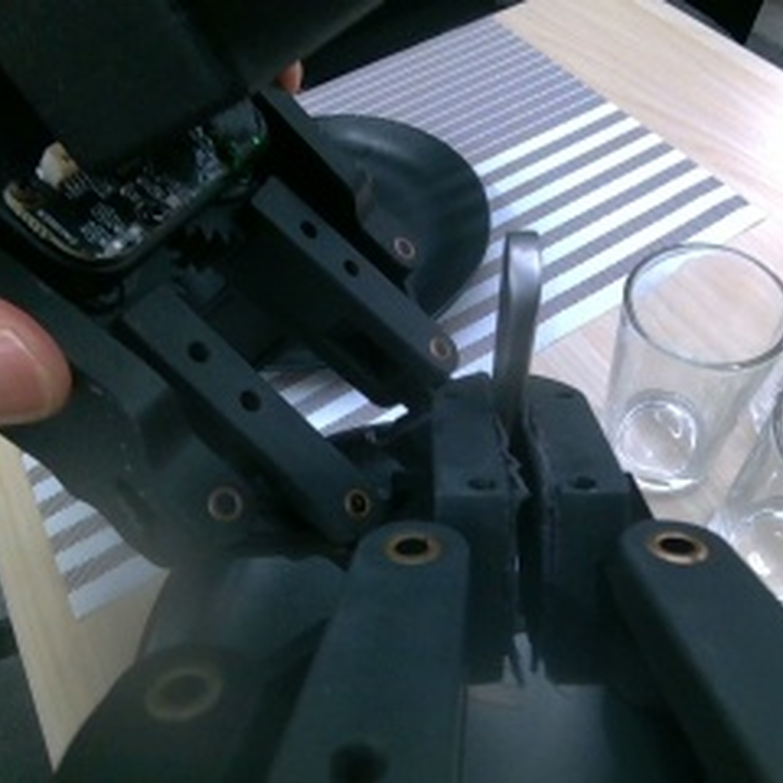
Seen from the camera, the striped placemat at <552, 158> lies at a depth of 485 mm.
